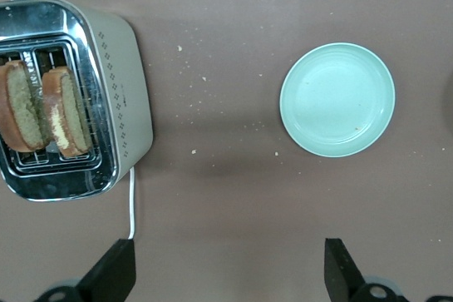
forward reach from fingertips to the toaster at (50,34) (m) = 0.217
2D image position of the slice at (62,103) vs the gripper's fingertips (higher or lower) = higher
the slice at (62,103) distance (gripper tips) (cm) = 28.1
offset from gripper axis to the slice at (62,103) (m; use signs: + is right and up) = [-0.195, 0.067]
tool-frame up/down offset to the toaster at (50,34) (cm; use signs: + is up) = 14.6
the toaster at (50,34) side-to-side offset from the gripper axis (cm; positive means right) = -22.2
